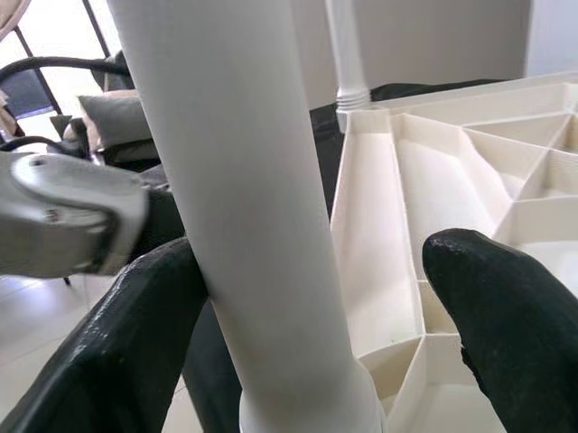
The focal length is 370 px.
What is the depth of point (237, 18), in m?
0.062
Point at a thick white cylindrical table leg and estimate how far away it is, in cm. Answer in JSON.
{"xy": [213, 63], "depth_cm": 6.4}
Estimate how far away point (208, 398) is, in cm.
18.8
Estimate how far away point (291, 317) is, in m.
0.085
